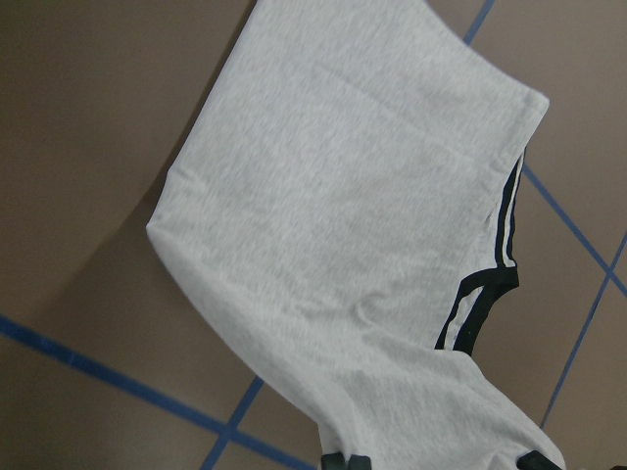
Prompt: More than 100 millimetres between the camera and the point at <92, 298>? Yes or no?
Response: Yes

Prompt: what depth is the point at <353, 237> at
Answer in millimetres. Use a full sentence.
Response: Measured from the camera, the point at <353, 237> is 411 millimetres away.

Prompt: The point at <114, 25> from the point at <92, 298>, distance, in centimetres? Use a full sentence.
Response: A string stretched from the point at <114, 25> to the point at <92, 298> would measure 19.5 centimetres.

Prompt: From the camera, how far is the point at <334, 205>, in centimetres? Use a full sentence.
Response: The range from the camera to the point at <334, 205> is 40.1 centimetres.

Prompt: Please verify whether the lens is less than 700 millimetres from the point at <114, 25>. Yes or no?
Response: Yes

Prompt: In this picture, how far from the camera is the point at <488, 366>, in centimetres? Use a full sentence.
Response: In this image, the depth of the point at <488, 366> is roughly 53.1 centimetres.

